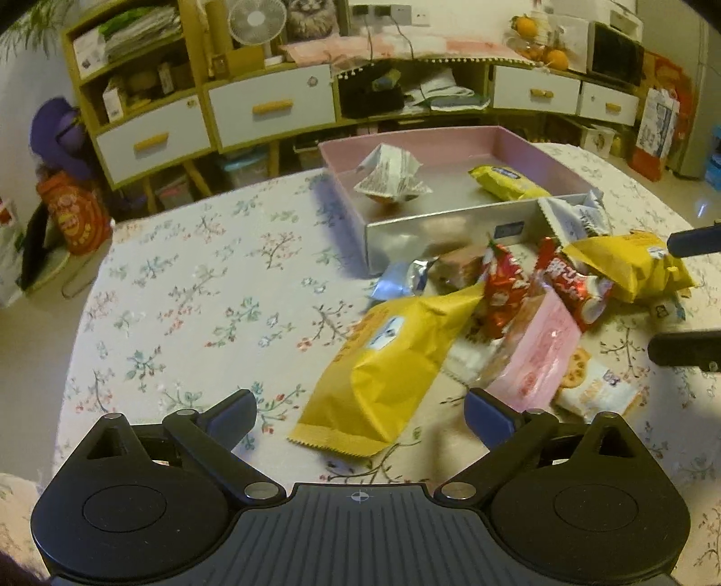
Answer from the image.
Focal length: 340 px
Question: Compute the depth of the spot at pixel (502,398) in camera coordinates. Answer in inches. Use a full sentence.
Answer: Relative to the camera, the spot at pixel (502,398) sits at a depth of 6.0 in.

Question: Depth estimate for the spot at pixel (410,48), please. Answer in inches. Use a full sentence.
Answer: The range from the camera to the spot at pixel (410,48) is 31.9 in.

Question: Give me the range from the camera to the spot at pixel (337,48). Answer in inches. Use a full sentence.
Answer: The distance from the camera to the spot at pixel (337,48) is 30.7 in.

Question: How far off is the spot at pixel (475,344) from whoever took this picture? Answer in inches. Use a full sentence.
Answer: The spot at pixel (475,344) appears at a camera distance of 7.8 in.

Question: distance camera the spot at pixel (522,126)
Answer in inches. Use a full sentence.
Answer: The range from the camera to the spot at pixel (522,126) is 47.4 in.

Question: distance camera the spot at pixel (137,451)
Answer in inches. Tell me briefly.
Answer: The depth of the spot at pixel (137,451) is 2.5 in.

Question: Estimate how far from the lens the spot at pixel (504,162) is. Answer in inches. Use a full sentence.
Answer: From the look of it, the spot at pixel (504,162) is 15.8 in from the camera.

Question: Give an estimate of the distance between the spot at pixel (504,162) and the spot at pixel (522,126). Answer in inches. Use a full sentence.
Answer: The estimated distance from the spot at pixel (522,126) to the spot at pixel (504,162) is 44.5 in.

